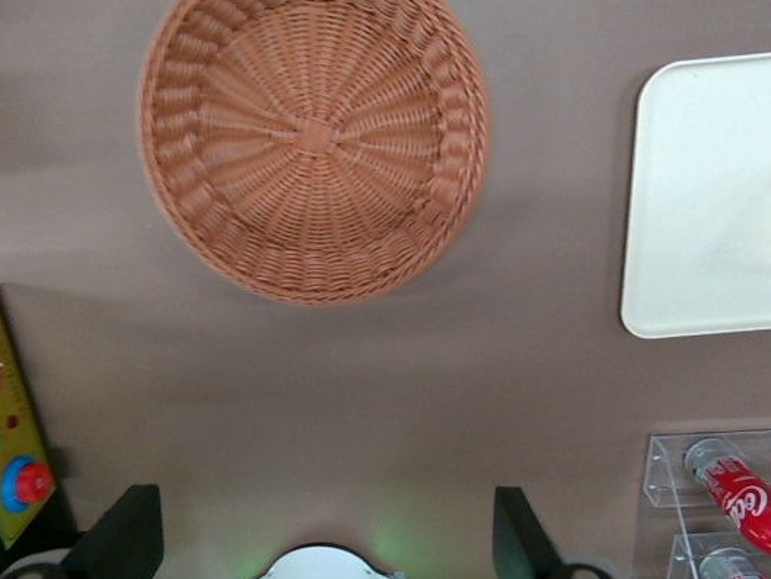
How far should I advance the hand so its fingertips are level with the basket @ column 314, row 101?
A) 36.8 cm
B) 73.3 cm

A

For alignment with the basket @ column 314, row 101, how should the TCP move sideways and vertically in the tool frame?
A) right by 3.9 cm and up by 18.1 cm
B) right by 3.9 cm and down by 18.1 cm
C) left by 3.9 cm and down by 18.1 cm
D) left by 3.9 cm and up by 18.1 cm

D

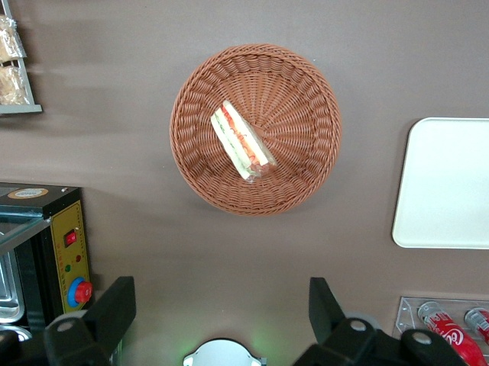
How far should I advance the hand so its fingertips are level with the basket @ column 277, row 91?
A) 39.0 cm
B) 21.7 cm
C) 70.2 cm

A

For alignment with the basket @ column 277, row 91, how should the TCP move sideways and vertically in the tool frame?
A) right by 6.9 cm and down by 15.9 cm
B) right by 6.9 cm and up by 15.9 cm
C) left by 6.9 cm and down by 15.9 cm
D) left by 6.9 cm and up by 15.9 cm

B

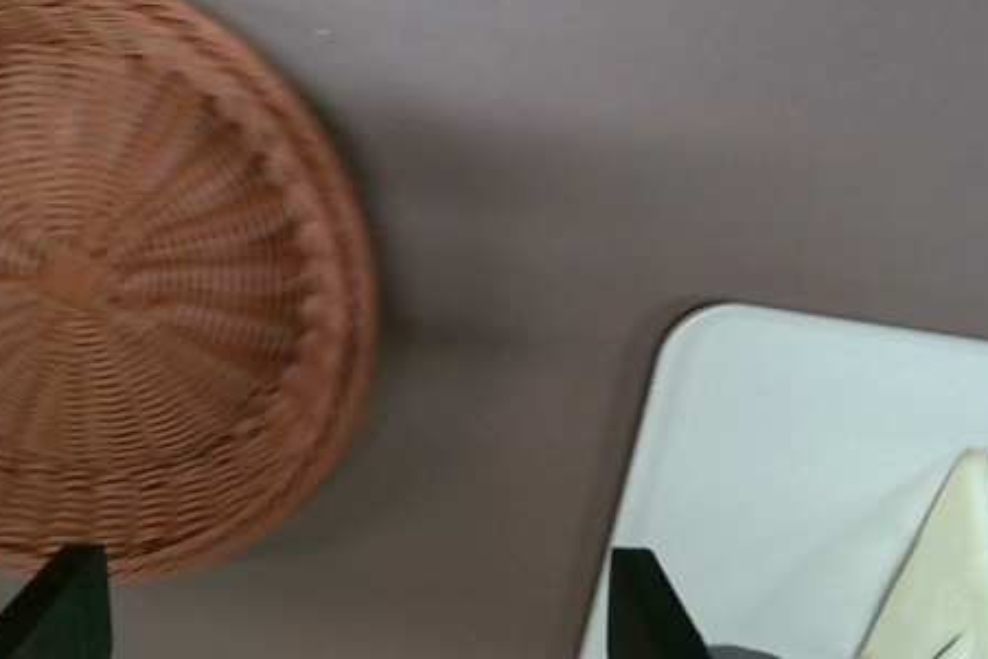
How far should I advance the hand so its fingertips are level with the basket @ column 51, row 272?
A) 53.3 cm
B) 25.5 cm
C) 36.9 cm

B

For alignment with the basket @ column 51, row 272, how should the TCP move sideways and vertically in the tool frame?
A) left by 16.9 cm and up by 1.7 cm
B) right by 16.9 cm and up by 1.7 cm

A

